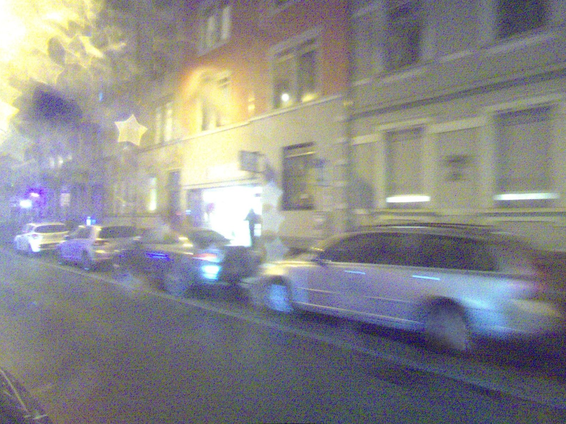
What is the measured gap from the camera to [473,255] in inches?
156

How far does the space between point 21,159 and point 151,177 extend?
28.7m

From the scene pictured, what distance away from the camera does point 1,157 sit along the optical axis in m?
46.5

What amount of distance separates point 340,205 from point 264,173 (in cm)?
340

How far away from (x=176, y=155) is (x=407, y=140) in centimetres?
1130

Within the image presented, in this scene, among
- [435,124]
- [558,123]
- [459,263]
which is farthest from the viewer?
[435,124]

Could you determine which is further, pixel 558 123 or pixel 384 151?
pixel 384 151

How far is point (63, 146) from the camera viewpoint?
28498 mm

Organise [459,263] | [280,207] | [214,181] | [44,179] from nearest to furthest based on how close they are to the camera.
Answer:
[459,263] < [280,207] < [214,181] < [44,179]

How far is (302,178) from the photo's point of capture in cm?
1213

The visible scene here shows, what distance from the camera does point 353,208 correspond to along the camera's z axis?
9988 millimetres

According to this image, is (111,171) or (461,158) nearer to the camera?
(461,158)

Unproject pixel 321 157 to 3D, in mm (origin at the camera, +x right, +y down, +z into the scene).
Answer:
(1058, -1463, 9696)

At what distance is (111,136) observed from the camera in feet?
70.7

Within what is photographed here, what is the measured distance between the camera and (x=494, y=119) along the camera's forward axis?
24.9 ft

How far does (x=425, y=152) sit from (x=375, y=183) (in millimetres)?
1478

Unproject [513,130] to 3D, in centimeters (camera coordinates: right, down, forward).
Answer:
(497, -171, 749)

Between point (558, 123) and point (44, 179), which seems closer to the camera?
point (558, 123)

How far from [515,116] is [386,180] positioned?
125 inches

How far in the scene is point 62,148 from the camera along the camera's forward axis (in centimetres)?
2941

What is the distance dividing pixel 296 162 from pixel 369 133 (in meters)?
3.30

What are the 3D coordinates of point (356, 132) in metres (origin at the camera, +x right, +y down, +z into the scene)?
(2.11, -2.19, 9.99)

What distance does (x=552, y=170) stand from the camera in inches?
276
